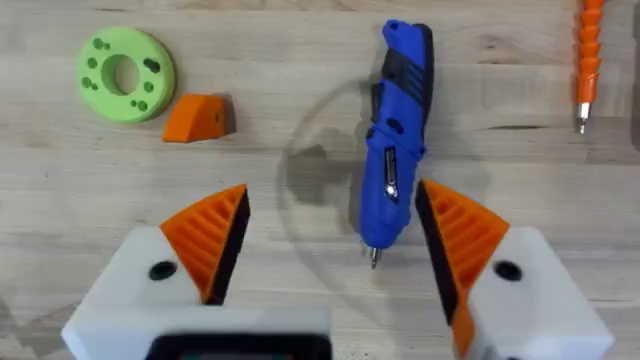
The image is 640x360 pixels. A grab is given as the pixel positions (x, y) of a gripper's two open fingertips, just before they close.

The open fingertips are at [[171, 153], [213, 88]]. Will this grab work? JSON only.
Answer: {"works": true}

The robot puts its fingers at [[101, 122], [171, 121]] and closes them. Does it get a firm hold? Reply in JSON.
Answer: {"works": false, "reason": "finger_hits_object"}

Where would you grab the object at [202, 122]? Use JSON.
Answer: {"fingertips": [[190, 154], [195, 85]]}

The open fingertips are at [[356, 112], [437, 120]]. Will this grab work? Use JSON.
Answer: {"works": true}

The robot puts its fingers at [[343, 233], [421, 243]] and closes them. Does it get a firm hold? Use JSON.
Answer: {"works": false, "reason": "off_balance"}

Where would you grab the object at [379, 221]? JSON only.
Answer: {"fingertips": [[353, 136], [436, 142]]}

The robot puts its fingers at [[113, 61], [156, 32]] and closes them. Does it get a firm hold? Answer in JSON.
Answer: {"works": false, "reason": "finger_hits_object"}

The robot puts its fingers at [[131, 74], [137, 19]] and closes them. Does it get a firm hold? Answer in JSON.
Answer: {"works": true}

